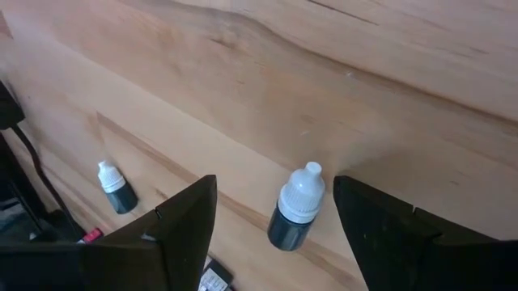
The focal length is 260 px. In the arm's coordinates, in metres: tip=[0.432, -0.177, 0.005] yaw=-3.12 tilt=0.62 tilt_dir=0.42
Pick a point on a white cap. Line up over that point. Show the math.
White cap: pixel (303, 190)
Going straight down, the gripper lands at: (283, 188)
Gap right in the image ≈ 0.008 m
Gap up in the image ≈ 0.003 m
Image right, in the arm's axes = (cos(yaw), sin(yaw)) = (cos(-3.12), sin(-3.12)) = (-1.000, -0.022)
Image up, in the arm's axes = (-sin(yaw), cos(yaw)) = (0.022, -1.000)
Move = gap right × image right + gap up × image up = 0.008 × (-1.000, -0.022) + 0.003 × (0.022, -1.000) = (-0.008, -0.003) m
Target = tip + move = (0.432, -0.177) + (-0.008, -0.003) = (0.424, -0.180) m
Distance to move = √((-0.008)² + (-0.003)²) = 0.009 m
Lined up already (within 0.02 m)? 0.009 < 0.02, so yes
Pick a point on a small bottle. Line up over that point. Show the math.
Small bottle: pixel (297, 208)
Going straight down, the gripper lands at: (283, 188)
Gap right in the image ≈ 0.008 m
Gap up in the image ≈ -0.006 m
Image right, in the arm's axes = (cos(yaw), sin(yaw)) = (cos(-3.12), sin(-3.12)) = (-1.000, -0.022)
Image up, in the arm's axes = (-sin(yaw), cos(yaw)) = (0.022, -1.000)
Move = gap right × image right + gap up × image up = 0.008 × (-1.000, -0.022) + (-0.006) × (0.022, -1.000) = (-0.008, 0.006) m
Target = tip + move = (0.432, -0.177) + (-0.008, 0.006) = (0.424, -0.171) m
Distance to move = √((-0.008)² + 0.006²) = 0.010 m
Lined up already (within 0.02 m)? 0.010 < 0.02, so yes
